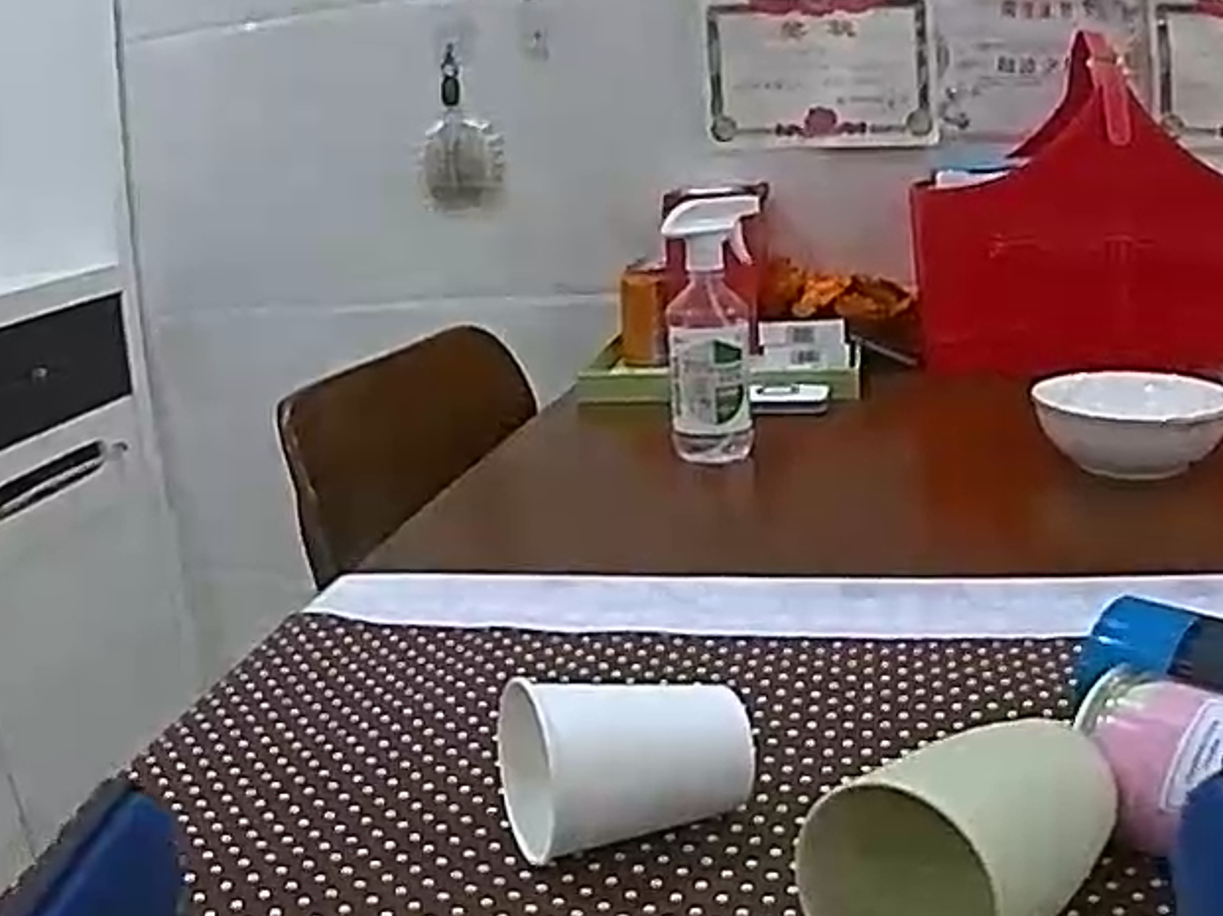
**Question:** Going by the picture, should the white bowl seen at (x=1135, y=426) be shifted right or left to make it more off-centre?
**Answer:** right

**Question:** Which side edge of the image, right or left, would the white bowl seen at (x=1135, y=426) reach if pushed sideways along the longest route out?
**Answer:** left

